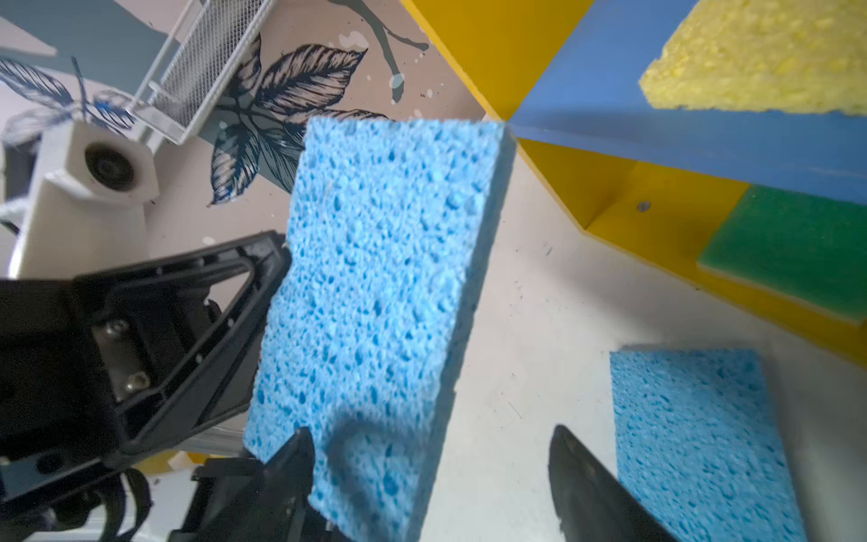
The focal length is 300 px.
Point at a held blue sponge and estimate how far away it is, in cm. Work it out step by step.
Pixel: (375, 305)
Endpoints: (324, 516), (415, 120)
Apparent size = sqrt((415 - 324)^2 + (516 - 120)^2) = 406 px
True size: about 12.4 cm
Depth = focal length * true size / apparent size = 300 * 12.4 / 406 = 9.2 cm
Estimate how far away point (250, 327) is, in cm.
11.6
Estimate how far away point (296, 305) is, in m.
0.112
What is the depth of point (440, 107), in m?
0.561
